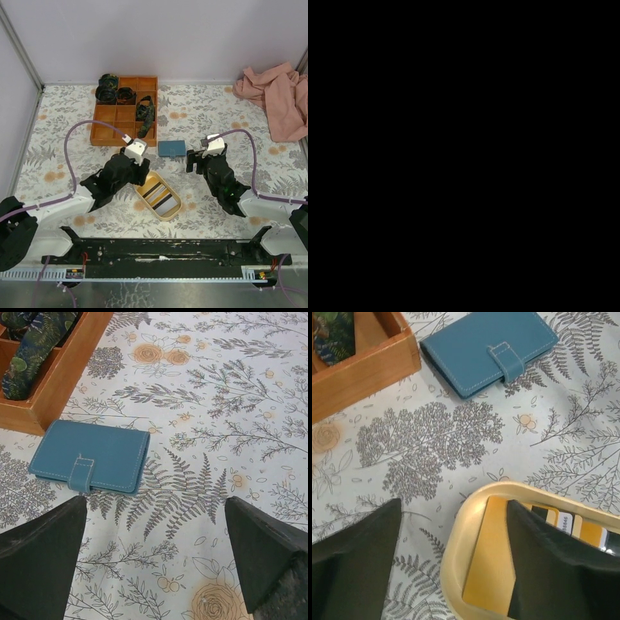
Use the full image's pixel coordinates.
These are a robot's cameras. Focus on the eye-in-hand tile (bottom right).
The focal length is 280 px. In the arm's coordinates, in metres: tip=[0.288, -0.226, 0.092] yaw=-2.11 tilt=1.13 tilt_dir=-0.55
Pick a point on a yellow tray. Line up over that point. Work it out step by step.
Yellow tray: pixel (455, 556)
Going straight down, the gripper lands at: (453, 516)
Offset right in the image ≈ 0.002 m
Offset up in the image ≈ -0.032 m
Image right, in the arm's axes = (cos(yaw), sin(yaw)) = (cos(-2.11), sin(-2.11)) = (-0.513, -0.858)
Image up, in the arm's axes = (-sin(yaw), cos(yaw)) = (0.858, -0.513)
Move = offset right × image right + offset up × image up = 0.002 × (-0.513, -0.858) + (-0.032) × (0.858, -0.513) = (-0.028, 0.015) m
Goal = tip + move = (0.288, -0.226) + (-0.028, 0.015) = (0.260, -0.211) m
Length of the move = √((-0.028)² + 0.015²) = 0.032 m
Already lined up (within 0.02 m)? 0.032 ≥ 0.02, so no
